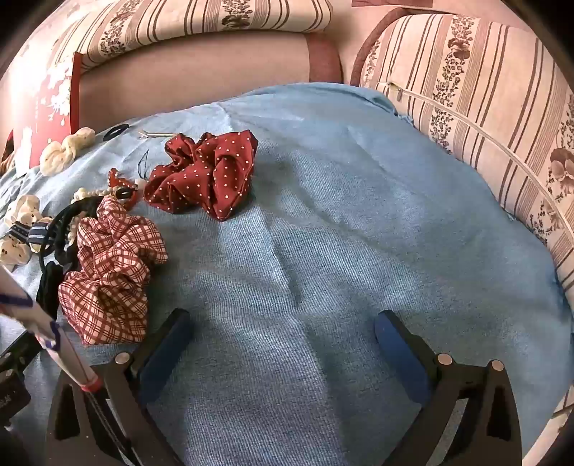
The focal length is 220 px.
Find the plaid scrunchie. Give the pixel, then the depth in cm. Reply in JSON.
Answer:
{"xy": [111, 265], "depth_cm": 8.5}

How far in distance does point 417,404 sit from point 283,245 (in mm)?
115

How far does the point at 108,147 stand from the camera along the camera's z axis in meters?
0.216

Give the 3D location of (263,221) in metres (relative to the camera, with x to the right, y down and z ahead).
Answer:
(-0.013, -0.016, 0.139)

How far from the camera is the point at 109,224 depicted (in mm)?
98

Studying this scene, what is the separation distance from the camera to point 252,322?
9.9 centimetres

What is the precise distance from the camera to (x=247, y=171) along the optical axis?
0.136 metres

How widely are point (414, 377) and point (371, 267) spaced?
0.230ft

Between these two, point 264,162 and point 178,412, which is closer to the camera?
point 178,412

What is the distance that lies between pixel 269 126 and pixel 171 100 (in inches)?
12.34

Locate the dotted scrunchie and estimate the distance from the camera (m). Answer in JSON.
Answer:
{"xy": [208, 172], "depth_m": 0.137}

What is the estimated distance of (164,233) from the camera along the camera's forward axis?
0.452ft

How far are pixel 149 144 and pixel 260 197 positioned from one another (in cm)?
19.3

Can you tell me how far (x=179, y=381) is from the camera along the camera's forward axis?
7.8 centimetres

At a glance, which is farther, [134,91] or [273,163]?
[134,91]

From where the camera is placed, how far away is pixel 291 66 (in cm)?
37.5

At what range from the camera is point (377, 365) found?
0.085 metres

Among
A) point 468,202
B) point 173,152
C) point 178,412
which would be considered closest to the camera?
point 178,412

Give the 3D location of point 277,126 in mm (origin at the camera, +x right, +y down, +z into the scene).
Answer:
(-8, -145, 236)
